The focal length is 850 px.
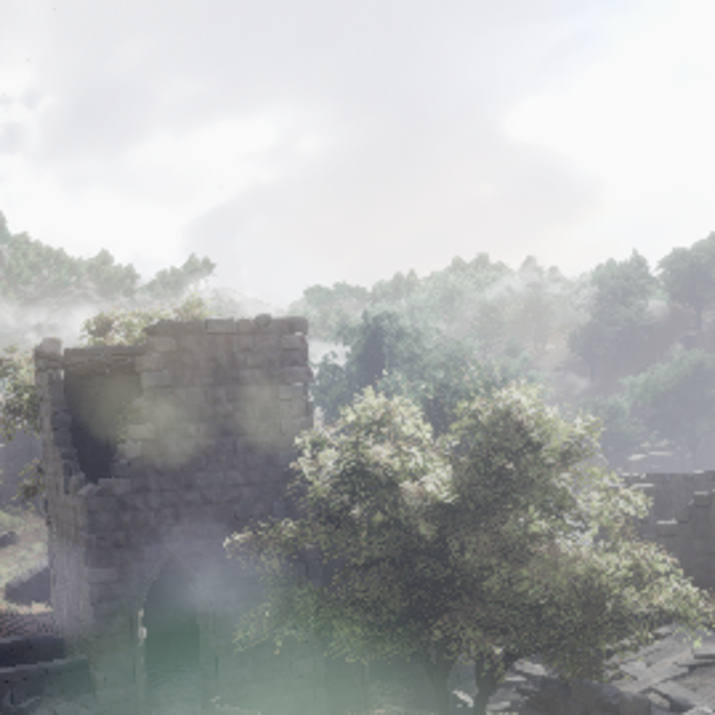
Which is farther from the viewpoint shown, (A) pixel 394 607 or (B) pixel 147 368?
(B) pixel 147 368

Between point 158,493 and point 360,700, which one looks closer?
point 158,493

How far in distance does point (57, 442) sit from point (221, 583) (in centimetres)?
601

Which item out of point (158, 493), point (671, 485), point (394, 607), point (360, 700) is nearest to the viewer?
point (394, 607)

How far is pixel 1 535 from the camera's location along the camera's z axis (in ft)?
147

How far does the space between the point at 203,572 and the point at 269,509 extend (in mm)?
2362

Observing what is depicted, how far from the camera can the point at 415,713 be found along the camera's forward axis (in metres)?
23.5

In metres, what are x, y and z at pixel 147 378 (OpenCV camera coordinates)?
(-5.06, 0.58, 19.85)

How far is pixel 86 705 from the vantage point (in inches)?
725

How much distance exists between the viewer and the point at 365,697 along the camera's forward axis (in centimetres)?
2315

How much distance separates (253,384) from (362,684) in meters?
9.13

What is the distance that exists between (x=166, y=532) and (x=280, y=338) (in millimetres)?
5680

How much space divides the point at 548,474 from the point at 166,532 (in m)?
9.32

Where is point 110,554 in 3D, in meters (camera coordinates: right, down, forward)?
(-5.84, 4.69, 18.98)

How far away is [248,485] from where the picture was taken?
68.7 feet

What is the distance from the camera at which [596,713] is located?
1431cm

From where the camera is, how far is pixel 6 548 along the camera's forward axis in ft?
137

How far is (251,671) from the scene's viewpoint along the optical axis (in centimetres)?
2045

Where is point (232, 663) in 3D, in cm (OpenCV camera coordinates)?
(-311, 770, 2022)

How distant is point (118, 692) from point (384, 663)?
10.7 m

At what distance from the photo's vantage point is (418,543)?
596 inches

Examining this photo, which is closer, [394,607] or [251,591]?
[394,607]

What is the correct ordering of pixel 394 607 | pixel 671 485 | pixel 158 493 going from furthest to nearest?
pixel 671 485 → pixel 158 493 → pixel 394 607
